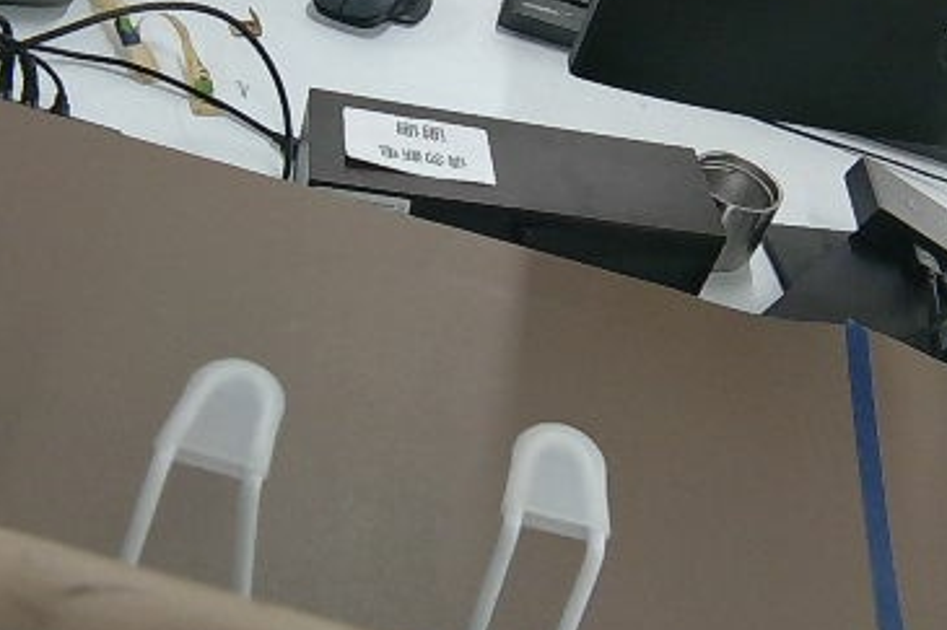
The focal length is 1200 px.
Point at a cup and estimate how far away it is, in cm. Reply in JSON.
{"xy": [745, 195], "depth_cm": 73.8}
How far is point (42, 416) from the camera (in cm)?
40.2
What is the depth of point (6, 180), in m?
0.481
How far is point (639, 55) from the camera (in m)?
0.583
